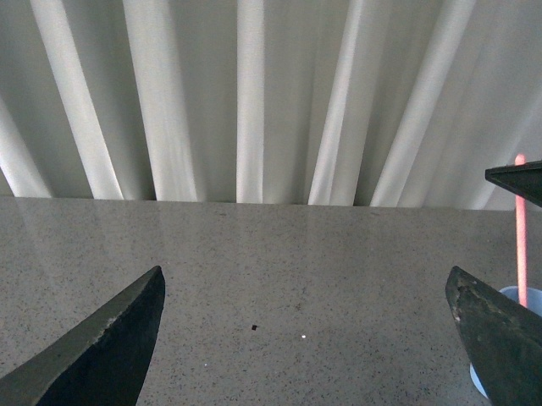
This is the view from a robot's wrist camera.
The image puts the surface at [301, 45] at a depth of 506 mm.
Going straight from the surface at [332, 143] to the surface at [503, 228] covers 353 mm.
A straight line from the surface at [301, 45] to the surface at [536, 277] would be 494 mm long.
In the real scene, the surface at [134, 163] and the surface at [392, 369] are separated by 535 mm, point to point.
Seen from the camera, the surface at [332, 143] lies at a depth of 569 mm.
